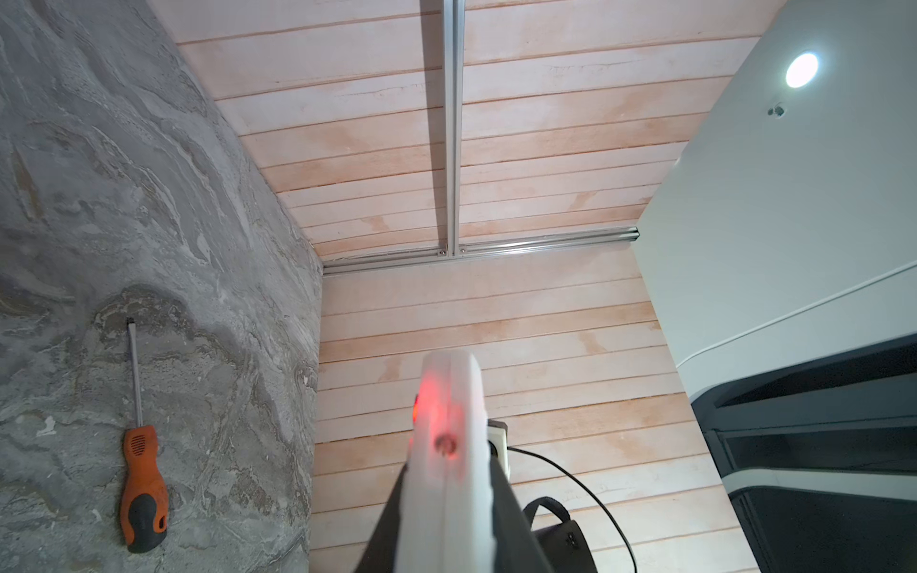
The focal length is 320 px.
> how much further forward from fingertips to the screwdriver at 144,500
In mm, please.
122
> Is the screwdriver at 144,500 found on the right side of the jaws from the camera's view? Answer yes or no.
No.
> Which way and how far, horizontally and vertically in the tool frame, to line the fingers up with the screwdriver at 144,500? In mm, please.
left by 271 / down by 194
